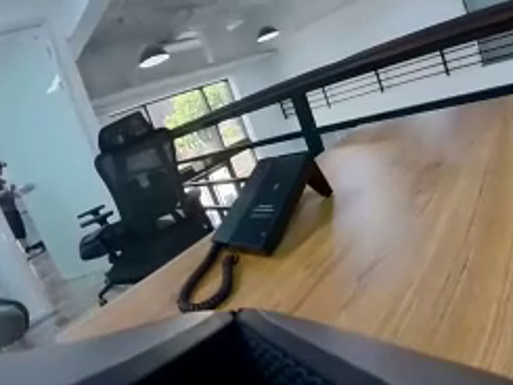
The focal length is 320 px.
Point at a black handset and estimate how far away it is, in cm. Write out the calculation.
Position in the image: (258, 218)
Endpoints: (178, 294), (313, 159)
Size in pixels = √((313 - 178)² + (294 - 159)²) = 191 px
Real size ≈ 29.7 cm
Depth = focal length × real size / size in pixels = 320 × 29.7 / 191 = 49.8 cm
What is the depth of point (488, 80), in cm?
439.1
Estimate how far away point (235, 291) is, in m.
0.39
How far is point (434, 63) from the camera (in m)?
5.06
